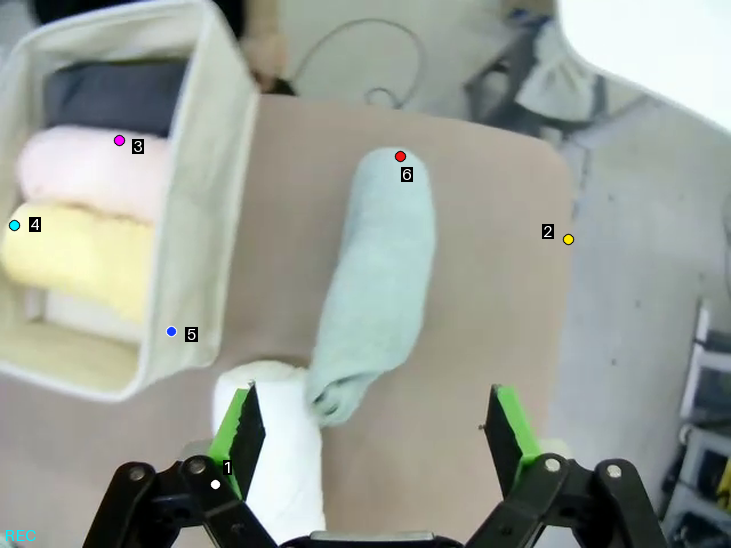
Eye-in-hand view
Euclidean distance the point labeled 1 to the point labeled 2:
40.0 centimetres
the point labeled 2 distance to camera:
39.1 centimetres
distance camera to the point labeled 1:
8.8 centimetres
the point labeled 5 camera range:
25.4 centimetres
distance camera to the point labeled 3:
29.2 centimetres
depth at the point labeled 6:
34.4 centimetres
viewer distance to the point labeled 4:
28.4 centimetres
